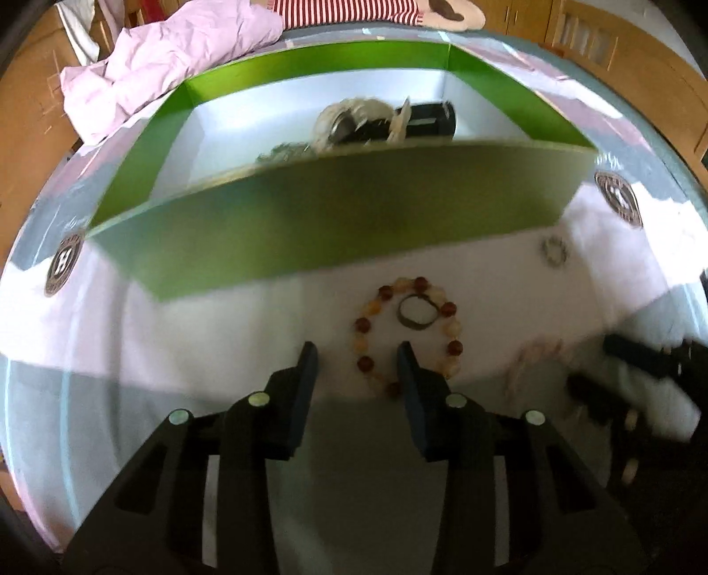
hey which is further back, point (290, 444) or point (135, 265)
point (135, 265)
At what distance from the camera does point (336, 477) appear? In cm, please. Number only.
9.5
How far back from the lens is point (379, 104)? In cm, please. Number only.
16.1
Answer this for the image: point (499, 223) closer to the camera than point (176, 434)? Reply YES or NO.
NO.
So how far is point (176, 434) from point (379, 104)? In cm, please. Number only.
20.9
